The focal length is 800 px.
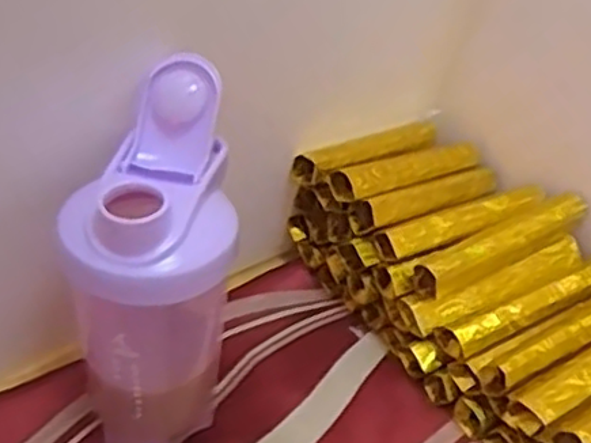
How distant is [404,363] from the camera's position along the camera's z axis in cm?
51.6

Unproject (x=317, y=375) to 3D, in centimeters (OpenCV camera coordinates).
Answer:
(1.4, 10.0, 51.3)

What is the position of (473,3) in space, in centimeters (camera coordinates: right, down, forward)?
(12.7, -15.6, 58.2)

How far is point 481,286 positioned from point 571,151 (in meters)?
0.176

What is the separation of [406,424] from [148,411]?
0.521 ft

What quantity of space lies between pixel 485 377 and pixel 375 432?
0.075 meters

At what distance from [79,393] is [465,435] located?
236mm

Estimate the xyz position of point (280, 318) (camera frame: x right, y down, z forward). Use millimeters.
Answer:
(-10, 68, 552)

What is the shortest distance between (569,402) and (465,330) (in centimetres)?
7.3

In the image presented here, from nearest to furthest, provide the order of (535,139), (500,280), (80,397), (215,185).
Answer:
(215,185) < (80,397) < (500,280) < (535,139)

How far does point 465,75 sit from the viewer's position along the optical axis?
611 mm

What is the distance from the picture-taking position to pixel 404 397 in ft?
1.676

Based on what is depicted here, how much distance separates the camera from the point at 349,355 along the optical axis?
531 mm

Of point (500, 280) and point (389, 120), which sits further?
point (389, 120)

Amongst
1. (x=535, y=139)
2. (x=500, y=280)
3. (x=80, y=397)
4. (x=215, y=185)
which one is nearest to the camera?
(x=215, y=185)

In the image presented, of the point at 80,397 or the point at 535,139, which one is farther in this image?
the point at 535,139

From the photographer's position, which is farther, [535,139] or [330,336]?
[535,139]

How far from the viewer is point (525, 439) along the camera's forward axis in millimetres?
464

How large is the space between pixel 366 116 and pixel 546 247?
17.3 centimetres

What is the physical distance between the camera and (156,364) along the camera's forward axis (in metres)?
0.411

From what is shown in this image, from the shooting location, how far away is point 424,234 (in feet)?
1.706

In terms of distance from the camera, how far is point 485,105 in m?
0.621

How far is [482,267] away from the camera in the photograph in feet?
1.675
